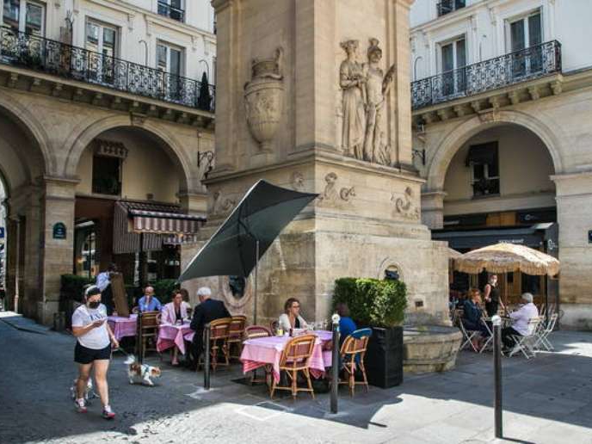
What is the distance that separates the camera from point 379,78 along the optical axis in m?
10.3

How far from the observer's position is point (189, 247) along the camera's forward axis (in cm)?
1096

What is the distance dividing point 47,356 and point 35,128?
826 centimetres

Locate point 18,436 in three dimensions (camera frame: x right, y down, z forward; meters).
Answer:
(-2.60, 2.02, 5.30)

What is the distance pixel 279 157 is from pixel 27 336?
8.18m

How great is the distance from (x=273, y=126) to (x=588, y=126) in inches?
420

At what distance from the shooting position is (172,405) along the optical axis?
6.49m

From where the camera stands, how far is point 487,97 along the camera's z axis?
58.0ft

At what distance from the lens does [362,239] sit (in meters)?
9.18

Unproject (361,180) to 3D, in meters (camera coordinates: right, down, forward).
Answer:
(1.16, -0.74, 9.79)

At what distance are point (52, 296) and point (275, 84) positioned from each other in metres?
10.4

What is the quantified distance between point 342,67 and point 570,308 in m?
10.5

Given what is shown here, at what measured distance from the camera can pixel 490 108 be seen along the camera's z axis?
18.0m

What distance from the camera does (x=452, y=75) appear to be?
19.4 meters

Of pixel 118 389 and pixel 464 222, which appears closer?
pixel 118 389

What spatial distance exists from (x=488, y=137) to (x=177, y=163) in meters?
11.1

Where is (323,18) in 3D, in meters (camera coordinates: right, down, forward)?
(0.47, -3.49, 9.56)

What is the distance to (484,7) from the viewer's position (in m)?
18.7

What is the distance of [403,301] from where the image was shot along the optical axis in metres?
7.83

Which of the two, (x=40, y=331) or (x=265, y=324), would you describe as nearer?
(x=265, y=324)

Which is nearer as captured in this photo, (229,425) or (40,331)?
(229,425)

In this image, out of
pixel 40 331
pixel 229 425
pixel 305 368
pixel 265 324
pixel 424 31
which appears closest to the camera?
pixel 229 425

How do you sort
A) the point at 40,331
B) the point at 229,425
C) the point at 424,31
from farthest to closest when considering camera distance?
the point at 424,31 > the point at 40,331 > the point at 229,425
